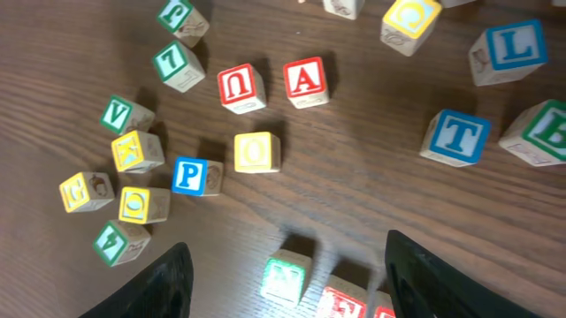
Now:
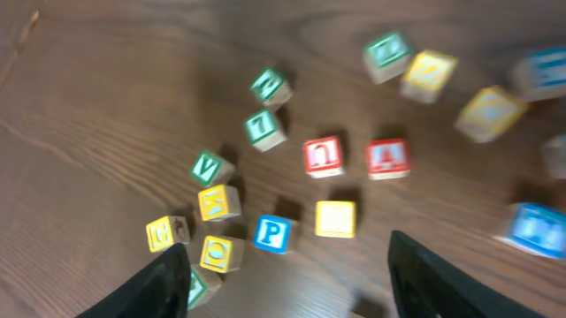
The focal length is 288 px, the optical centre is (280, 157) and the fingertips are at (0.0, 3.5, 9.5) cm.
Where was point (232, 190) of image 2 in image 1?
[151, 137]
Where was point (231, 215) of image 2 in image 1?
[153, 165]
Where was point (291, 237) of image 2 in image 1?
[211, 178]
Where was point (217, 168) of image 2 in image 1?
[128, 113]
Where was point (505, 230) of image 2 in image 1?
[428, 143]
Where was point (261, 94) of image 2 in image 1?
[170, 25]
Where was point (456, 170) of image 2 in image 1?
[381, 89]
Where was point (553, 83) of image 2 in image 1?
out of view
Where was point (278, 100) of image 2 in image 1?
[192, 32]
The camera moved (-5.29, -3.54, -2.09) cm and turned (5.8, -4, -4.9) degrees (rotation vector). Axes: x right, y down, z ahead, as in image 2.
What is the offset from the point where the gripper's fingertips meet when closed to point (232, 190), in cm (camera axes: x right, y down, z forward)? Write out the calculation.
Match in image 1: (151, 137)
Lens distortion: small
Corrected for the turn = (151, 137) rotated by (-5.8, 4, 4.9) degrees = (176, 157)
Parallax in x = 176 - 232 = -56 px
Pixels from centre = 176 - 280 = -104 px
Depth = (focal length * move right - pixels from centre * move ahead) / parallax = (288 * (-5.29) - (-104) * (-2.09)) / (-56) = (-1523.52 - 217.36) / (-56) = -1740.88 / (-56) = 31.1 cm
Right of the camera = (x - centre x) * depth / focal length = (232 - 280) * 31.1 / 288 = -5.2 cm
Down from the camera = (y - centre y) * depth / focal length = (190 - 157) * 31.1 / 288 = 3.6 cm
Offset = (right, down, depth) - fingertips = (-5.2, 3.6, 31.1) - (0.0, 3.5, 9.5) = (-5.2, 0.1, 21.6) cm
Between the fingers? no
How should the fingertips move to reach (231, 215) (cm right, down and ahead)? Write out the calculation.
Match in image 1: (153, 165)
Lens distortion: small
Corrected for the turn = (153, 165) rotated by (-5.8, 4, 4.9) degrees = (174, 184)
Parallax in x = 174 - 231 = -57 px
Pixels from centre = 174 - 280 = -106 px
Depth = (focal length * move right - pixels from centre * move ahead) / parallax = (288 * (-5.29) - (-106) * (-2.09)) / (-57) = (-1523.52 - 221.54) / (-57) = -1745.06 / (-57) = 30.6 cm
Right of the camera = (x - centre x) * depth / focal length = (231 - 280) * 30.6 / 288 = -5.2 cm
Down from the camera = (y - centre y) * depth / focal length = (215 - 157) * 30.6 / 288 = 6.2 cm
Offset = (right, down, depth) - fingertips = (-5.2, 6.2, 30.6) - (0.0, 3.5, 9.5) = (-5.2, 2.7, 21.1) cm
Between the fingers? no
